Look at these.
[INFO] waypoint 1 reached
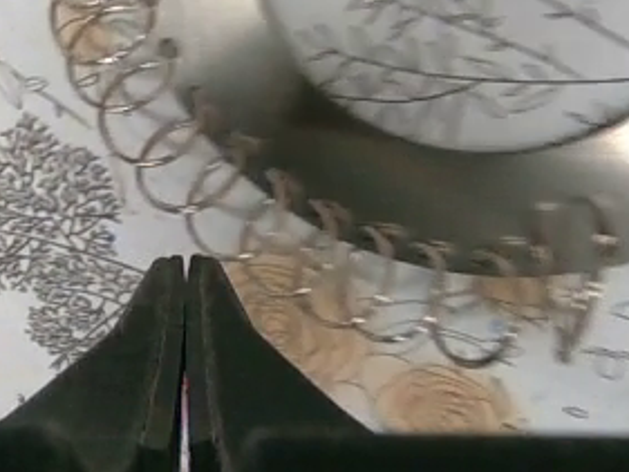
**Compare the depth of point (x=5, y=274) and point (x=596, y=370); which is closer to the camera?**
Point (x=596, y=370)

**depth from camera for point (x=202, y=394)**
About 0.088 metres

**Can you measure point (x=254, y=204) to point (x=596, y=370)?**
About 0.078 metres

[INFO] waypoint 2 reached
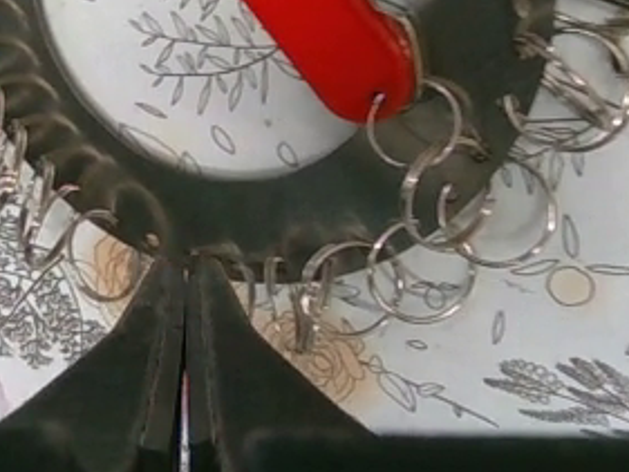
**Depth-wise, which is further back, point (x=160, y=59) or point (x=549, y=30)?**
Point (x=160, y=59)

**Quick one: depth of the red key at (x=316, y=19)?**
About 0.173 metres

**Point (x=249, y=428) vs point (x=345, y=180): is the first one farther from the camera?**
No

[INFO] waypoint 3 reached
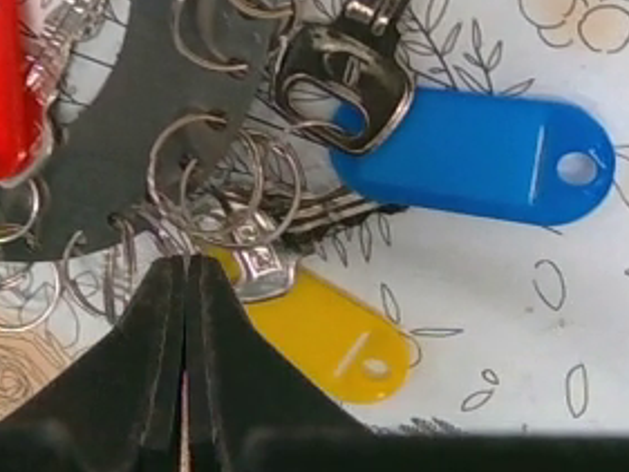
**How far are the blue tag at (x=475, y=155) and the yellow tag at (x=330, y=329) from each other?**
About 0.050 metres

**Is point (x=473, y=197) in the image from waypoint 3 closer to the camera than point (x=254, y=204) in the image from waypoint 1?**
Yes

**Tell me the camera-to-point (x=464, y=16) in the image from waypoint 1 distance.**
About 0.163 metres

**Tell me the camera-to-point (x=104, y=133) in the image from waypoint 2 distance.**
About 0.208 metres

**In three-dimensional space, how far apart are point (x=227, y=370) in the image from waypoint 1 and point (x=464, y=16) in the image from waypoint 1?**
About 0.095 metres

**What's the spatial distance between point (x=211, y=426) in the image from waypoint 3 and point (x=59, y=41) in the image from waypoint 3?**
About 0.111 metres

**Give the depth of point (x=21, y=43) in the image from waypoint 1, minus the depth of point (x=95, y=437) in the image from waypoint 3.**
0.114 metres

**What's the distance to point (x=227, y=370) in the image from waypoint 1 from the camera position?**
About 0.095 metres

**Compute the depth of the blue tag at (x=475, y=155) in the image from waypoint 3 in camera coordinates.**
About 0.157 metres

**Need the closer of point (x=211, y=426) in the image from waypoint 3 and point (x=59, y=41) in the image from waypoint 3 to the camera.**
Point (x=211, y=426) in the image from waypoint 3

